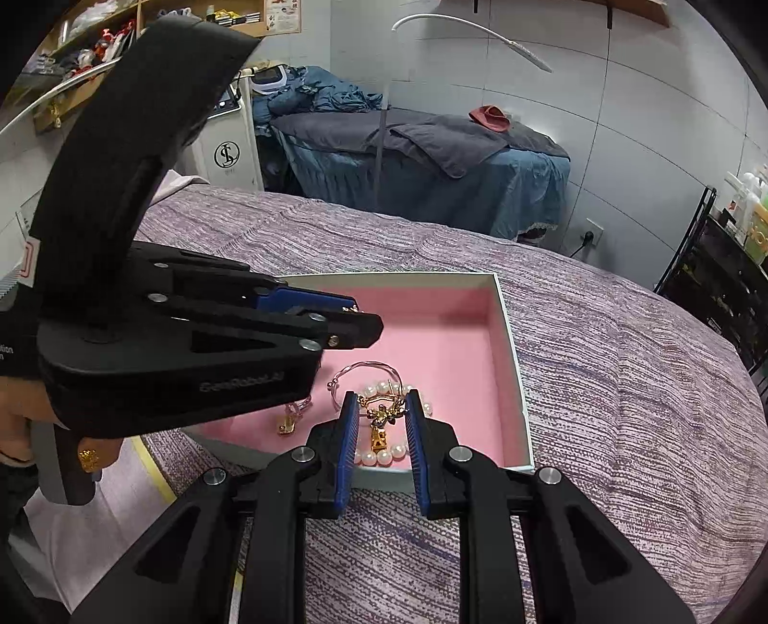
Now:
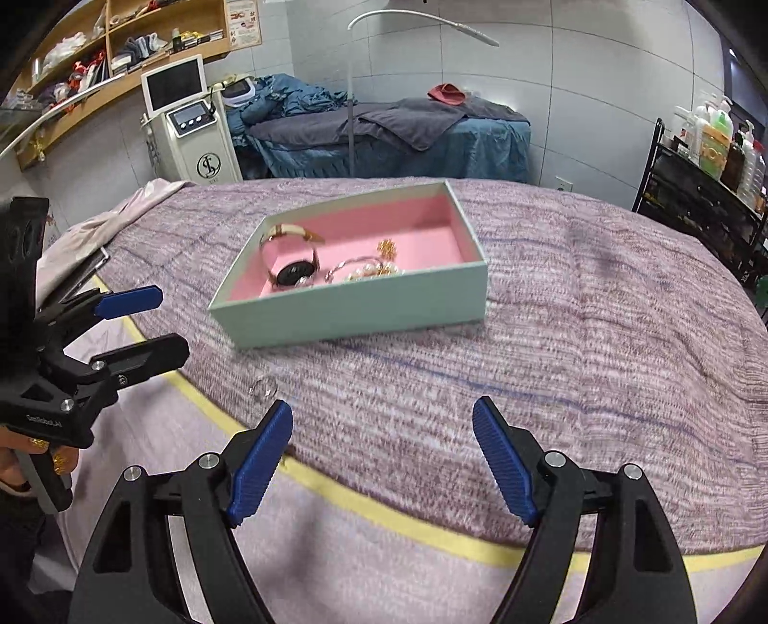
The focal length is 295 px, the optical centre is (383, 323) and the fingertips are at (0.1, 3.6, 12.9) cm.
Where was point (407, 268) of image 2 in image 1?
[431, 401]
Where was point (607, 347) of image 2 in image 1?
[622, 527]
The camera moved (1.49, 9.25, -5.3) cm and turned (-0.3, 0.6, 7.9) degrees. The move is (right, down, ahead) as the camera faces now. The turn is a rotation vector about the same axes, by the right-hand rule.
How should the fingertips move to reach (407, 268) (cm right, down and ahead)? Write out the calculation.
Match in image 1: (431, 401)
Lens distortion: small
Without the rotation = (431, 401) rotated by (0.3, -0.6, -7.9) degrees = (438, 392)
Shift in y = 392 - 268 = 124 px
Pixels from centre = 392 - 323 = 69 px
Depth = (focal length × move down - pixels from centre × move ahead) / shift = (295 × 9.25 - 69 × (-5.3)) / 124 = (2728.75 - (-365.7)) / 124 = 3094.45 / 124 = 25.0 cm
Right of the camera = (x - centre x) × depth / focal length = (407 - 383) × 25.0 / 295 = 2.0 cm
Down from the camera = (y - centre y) × depth / focal length = (268 - 323) × 25.0 / 295 = -4.7 cm
Offset = (right, down, depth) - fingertips = (2.0, -4.7, 25.0) - (0.1, 3.6, 12.9) = (1.9, -8.3, 12.1) cm
Between the fingers? no
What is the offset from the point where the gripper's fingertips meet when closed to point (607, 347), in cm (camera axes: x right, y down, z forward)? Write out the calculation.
Match in image 1: (622, 527)
Lens distortion: too large to triangulate
Depth ≈ 16.1 cm
Right of the camera ≈ 15.5 cm
Down from the camera ≈ 1.7 cm
Offset = (right, down, depth) - fingertips = (15.5, 1.7, 16.1) - (0.1, 3.6, 12.9) = (15.4, -1.9, 3.2) cm
Between the fingers? no
